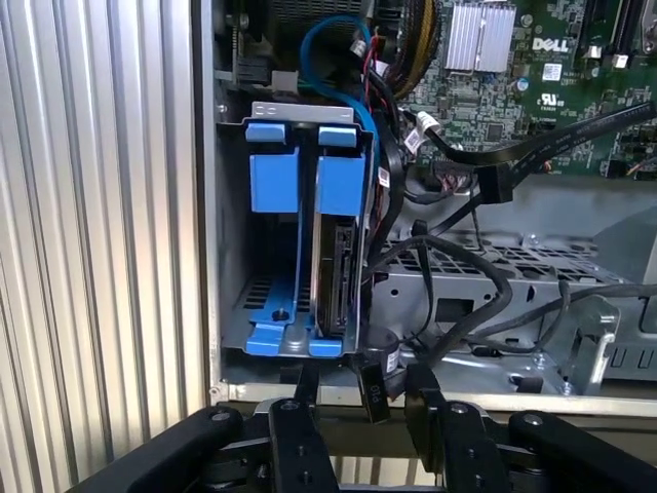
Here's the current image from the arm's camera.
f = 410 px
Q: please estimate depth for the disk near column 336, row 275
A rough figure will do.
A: 0.20 m
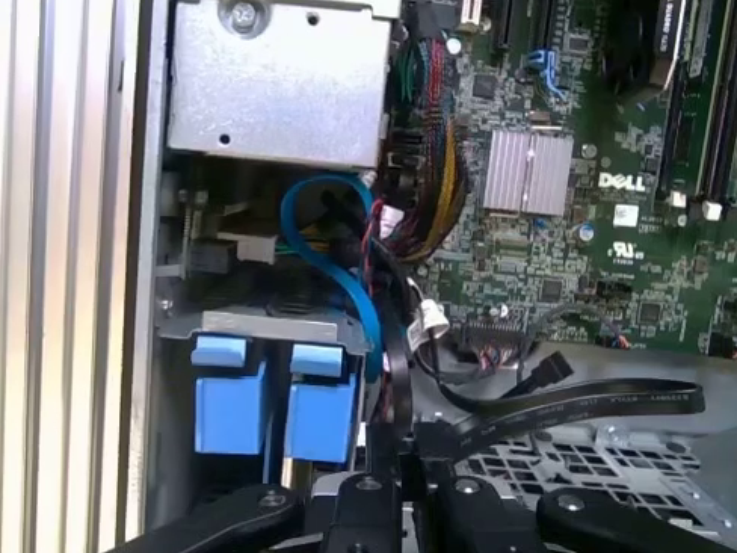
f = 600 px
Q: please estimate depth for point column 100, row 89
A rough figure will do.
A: 0.33 m
